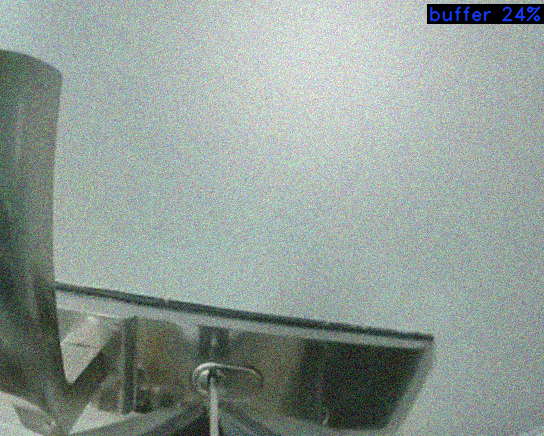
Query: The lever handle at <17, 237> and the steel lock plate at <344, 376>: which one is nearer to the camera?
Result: lever handle
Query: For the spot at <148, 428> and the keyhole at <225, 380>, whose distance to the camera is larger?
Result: keyhole at <225, 380>
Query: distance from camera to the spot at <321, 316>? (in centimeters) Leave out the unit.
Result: 13.4
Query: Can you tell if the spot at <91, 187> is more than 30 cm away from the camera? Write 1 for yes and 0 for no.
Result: 0
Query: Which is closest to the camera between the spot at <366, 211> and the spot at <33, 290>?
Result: spot at <33, 290>
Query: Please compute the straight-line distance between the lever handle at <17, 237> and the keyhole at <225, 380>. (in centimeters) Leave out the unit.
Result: 11.8
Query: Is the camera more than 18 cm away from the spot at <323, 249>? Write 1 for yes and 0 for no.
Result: 0
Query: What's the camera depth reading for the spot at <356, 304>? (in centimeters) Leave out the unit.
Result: 13.8
